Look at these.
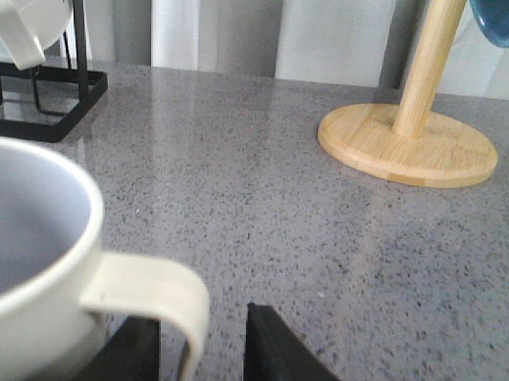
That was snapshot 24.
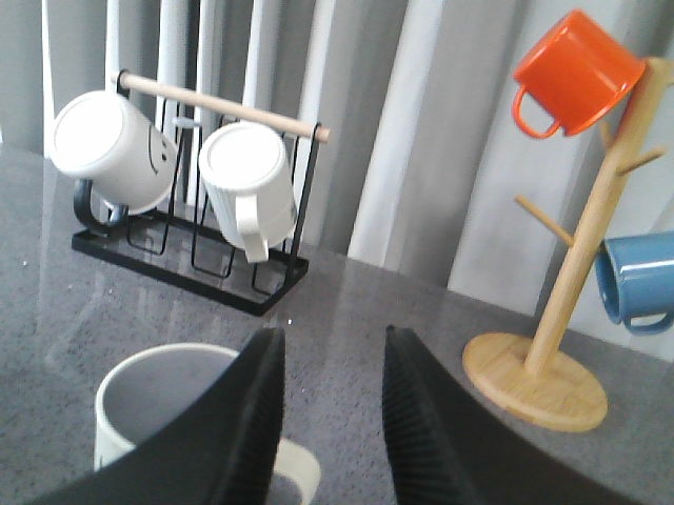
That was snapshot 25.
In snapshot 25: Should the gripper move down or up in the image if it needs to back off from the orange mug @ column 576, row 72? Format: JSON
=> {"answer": "down"}
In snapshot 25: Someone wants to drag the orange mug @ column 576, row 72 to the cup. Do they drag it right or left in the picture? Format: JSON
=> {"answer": "left"}
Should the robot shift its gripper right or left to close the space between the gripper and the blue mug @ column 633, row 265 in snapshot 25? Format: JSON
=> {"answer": "right"}
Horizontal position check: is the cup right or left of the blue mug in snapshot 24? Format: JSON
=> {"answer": "left"}
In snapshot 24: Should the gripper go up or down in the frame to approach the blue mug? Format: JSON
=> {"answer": "up"}
